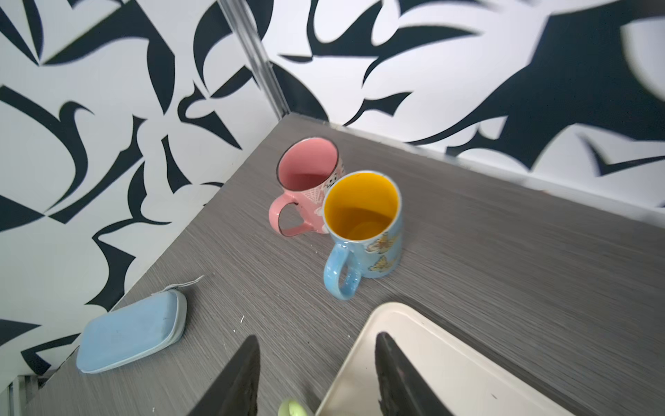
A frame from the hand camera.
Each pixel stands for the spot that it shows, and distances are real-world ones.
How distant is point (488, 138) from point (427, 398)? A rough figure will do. I get 0.39 meters.
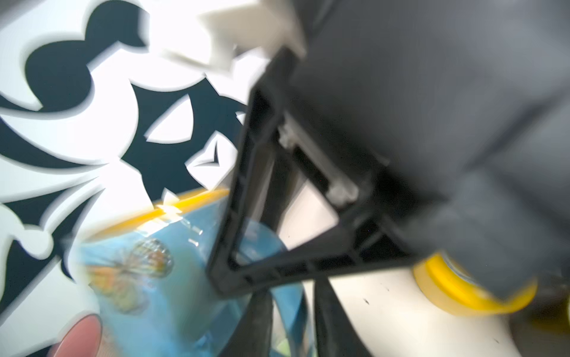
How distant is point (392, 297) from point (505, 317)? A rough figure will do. I get 0.11 meters.
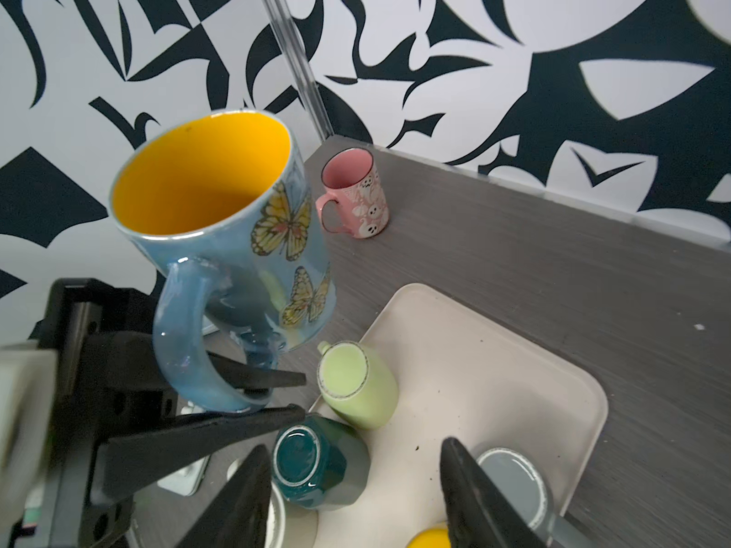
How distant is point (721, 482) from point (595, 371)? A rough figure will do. I get 0.12 meters.
